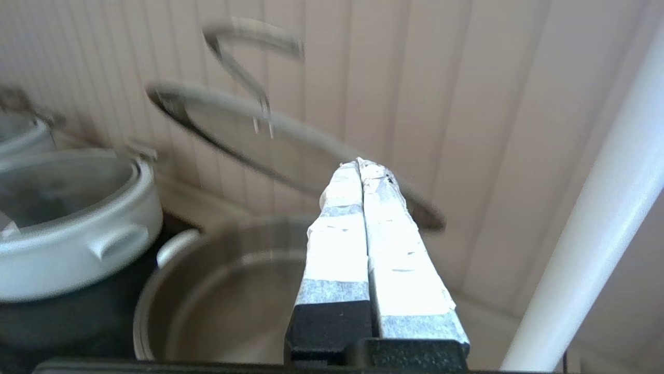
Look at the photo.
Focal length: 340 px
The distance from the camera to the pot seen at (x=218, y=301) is 498 millimetres.
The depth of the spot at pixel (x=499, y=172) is 425 millimetres.
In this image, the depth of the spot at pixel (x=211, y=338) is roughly 455 millimetres.
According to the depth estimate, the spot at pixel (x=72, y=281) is 531 millimetres from the camera.
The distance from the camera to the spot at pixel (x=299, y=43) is 496 millimetres.
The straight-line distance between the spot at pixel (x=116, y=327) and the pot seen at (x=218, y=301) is 151 millimetres.
